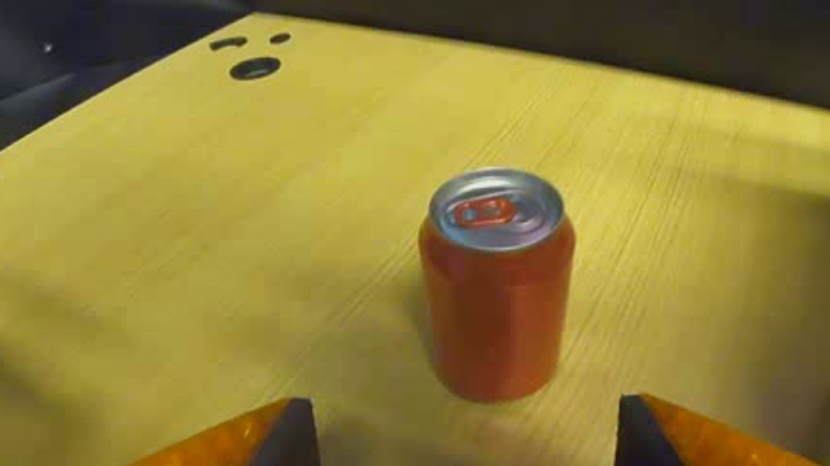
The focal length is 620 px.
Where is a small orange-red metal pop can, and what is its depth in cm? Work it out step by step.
Pixel: (497, 286)
Edge pixels: (422, 278), (569, 294)
Apparent span = sqrt((569 - 422)^2 + (294 - 278)^2) = 148 px
Physical span: about 6.0 cm
Depth = focal length * physical span / apparent span = 620 * 6.0 / 148 = 25.1 cm
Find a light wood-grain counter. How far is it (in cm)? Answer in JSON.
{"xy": [158, 248], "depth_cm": 38.6}
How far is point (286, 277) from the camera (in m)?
0.367
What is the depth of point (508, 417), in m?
0.278
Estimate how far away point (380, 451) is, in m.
0.262
